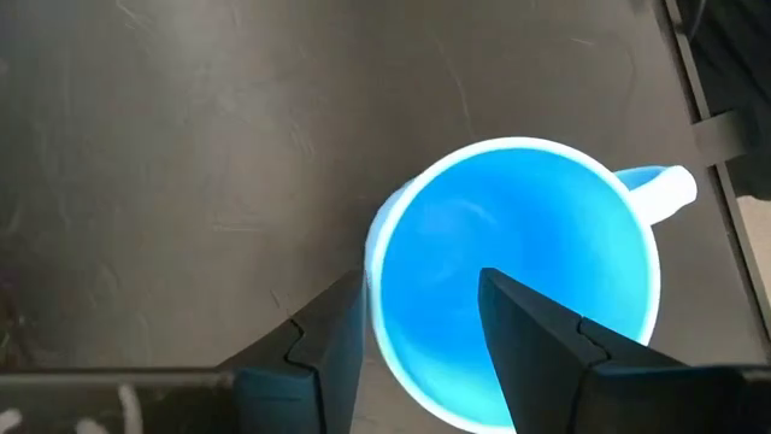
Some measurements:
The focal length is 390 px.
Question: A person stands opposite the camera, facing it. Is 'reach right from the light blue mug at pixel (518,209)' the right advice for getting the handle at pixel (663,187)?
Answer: no

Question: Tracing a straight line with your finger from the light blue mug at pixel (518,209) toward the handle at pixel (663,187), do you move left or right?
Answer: right

